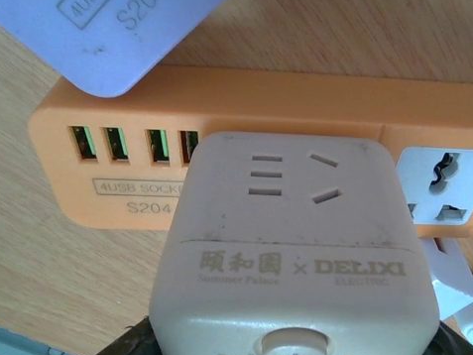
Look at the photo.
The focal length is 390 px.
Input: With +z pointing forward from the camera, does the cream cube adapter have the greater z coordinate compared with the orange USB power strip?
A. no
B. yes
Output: A.
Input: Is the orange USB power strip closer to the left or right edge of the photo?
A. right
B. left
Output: B.
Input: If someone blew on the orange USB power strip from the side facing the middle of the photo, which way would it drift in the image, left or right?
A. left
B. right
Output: A.
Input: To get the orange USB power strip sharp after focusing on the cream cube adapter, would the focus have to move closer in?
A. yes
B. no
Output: B.
